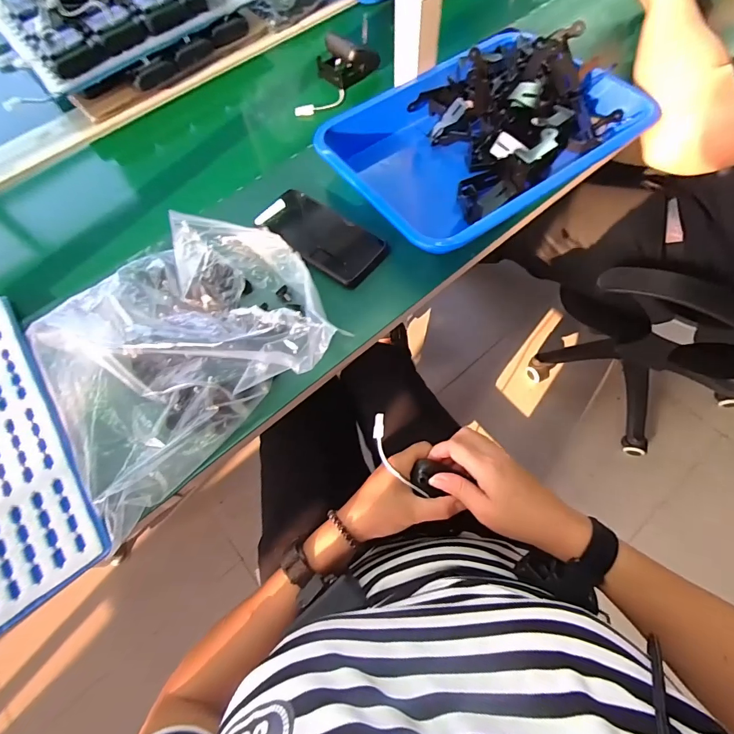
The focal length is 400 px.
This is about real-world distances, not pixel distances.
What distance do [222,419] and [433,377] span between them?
89.8cm

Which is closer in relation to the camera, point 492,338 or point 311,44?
point 311,44

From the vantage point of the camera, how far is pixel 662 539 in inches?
39.92

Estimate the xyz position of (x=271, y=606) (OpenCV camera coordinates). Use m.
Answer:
(-0.092, 0.229, 0.385)

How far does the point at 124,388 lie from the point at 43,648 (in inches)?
44.72

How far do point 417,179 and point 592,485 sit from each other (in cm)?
94.6

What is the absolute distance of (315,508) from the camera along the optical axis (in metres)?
0.52

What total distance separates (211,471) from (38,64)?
3.021 ft

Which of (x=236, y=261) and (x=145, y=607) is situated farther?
(x=145, y=607)

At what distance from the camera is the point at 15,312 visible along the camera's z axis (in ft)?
1.57

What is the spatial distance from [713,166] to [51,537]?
2.654 feet

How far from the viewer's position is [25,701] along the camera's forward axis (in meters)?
1.03

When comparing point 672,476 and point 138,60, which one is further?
point 672,476

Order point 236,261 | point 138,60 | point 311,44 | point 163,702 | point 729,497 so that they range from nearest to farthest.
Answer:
1. point 163,702
2. point 236,261
3. point 138,60
4. point 311,44
5. point 729,497

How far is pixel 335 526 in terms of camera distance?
393 mm

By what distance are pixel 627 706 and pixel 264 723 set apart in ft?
0.62

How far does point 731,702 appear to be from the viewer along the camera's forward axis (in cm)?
27.9

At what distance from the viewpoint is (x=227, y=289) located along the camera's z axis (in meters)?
0.44

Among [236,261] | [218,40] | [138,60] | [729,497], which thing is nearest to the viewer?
[236,261]

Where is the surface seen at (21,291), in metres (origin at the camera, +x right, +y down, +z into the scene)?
(-0.435, -0.095, 0.507)

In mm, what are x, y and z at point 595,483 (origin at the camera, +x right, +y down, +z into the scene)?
(610, 311, 1075)

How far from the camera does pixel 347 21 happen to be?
0.76 meters

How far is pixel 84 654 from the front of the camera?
1.03 m
